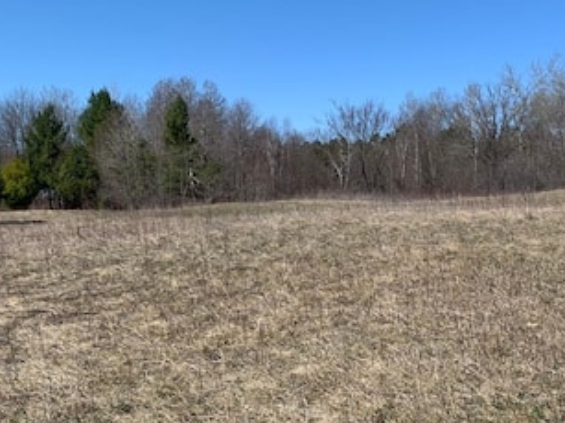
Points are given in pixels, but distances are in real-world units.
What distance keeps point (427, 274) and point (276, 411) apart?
3.70 m

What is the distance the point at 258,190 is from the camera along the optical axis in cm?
4012

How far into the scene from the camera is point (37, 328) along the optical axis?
270 inches

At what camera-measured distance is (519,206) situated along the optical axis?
14.1 meters

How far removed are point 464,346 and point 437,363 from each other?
0.43 m

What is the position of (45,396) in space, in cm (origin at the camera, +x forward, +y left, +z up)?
(506, 175, -140)

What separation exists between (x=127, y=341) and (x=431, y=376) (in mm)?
3046

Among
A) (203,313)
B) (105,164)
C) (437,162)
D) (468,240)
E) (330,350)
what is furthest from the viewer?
(437,162)

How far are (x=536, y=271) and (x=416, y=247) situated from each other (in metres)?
2.08

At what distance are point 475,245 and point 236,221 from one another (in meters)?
5.66

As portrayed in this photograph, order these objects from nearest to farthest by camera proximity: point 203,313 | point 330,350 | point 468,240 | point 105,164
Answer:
1. point 330,350
2. point 203,313
3. point 468,240
4. point 105,164

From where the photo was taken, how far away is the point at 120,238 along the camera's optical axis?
11695mm

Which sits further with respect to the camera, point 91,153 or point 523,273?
point 91,153

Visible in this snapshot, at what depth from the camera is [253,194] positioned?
131ft

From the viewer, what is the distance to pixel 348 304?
6746 mm

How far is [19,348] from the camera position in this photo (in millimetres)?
6282

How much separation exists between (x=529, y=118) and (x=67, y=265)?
4033 cm

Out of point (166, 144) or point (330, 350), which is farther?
point (166, 144)

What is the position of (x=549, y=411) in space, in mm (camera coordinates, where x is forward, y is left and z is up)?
(3725, -1667, -1251)

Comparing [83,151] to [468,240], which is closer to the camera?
[468,240]

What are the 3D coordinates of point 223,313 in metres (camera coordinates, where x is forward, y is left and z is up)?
(6.81, 0.59, -1.08)

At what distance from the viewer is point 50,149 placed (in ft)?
133

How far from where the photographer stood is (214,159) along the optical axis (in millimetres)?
40020
